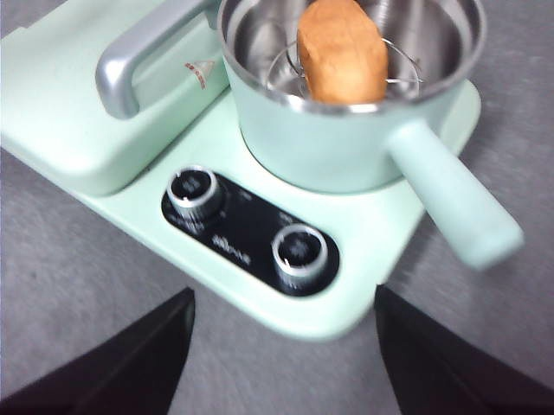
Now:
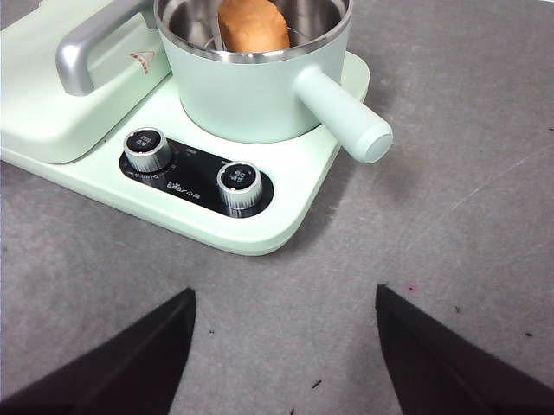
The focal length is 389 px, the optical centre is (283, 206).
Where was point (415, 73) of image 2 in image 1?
[529, 95]
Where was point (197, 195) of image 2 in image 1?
[246, 258]
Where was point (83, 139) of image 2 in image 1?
[122, 170]
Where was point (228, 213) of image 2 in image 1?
[281, 287]
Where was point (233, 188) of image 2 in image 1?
[290, 263]
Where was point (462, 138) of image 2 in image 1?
out of view
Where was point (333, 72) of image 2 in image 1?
[437, 122]
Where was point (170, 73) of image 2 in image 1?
[230, 82]
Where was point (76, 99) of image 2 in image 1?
[117, 123]
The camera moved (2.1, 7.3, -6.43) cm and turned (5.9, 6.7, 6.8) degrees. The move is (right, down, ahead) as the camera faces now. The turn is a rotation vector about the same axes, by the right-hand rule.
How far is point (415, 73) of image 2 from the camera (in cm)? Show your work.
In image 1: (529, 95)
Lens distortion: small
With the camera's turn undone = (529, 95) rotated by (-5.9, -6.7, -6.8) degrees = (453, 119)
Shift in y = 119 − 73 = 46 px
Pixels from centre = 119 − 206 = -87 px
Depth = (focal length × move down − pixels from centre × move ahead) ÷ shift = (389 × 7.3 − (-87) × (-6.43)) ÷ 46 = (2839.7 − 559.41) ÷ 46 = 2280.29 ÷ 46 = 49.6 cm
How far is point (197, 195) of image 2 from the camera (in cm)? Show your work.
In image 1: (246, 258)
Lens distortion: small
With the camera's turn undone = (246, 258) rotated by (-5.9, -6.7, -6.8) degrees = (207, 308)
Shift in y = 308 − 195 = 113 px
Pixels from centre = 308 − 206 = 102 px
Depth = (focal length × move down − pixels from centre × move ahead) ÷ shift = (389 × 7.3 − 102 × (-6.43)) ÷ 113 = (2839.7 − (-655.86)) ÷ 113 = 3495.56 ÷ 113 = 30.9 cm
